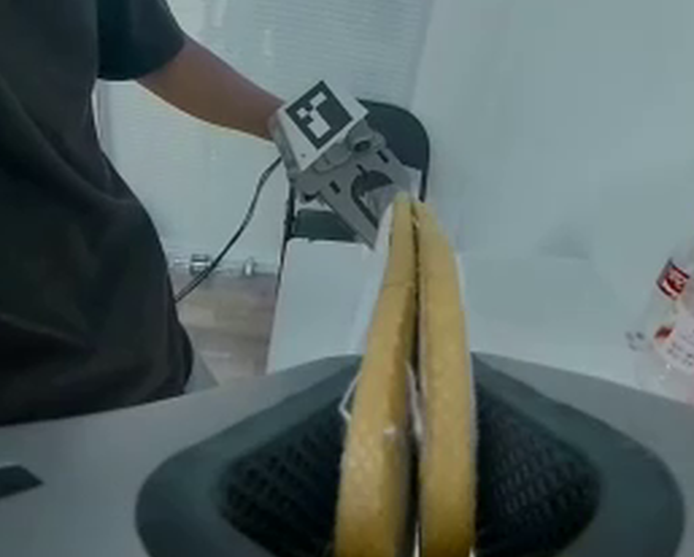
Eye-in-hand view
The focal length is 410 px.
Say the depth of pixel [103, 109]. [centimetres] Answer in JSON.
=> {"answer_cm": 126.5}
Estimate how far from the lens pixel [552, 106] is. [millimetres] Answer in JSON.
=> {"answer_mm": 800}
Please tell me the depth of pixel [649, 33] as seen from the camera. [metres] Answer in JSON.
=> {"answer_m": 0.490}
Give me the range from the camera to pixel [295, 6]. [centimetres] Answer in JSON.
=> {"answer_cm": 111.7}
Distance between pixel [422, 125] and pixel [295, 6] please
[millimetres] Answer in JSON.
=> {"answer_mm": 610}
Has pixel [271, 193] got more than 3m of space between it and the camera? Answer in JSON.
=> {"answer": false}
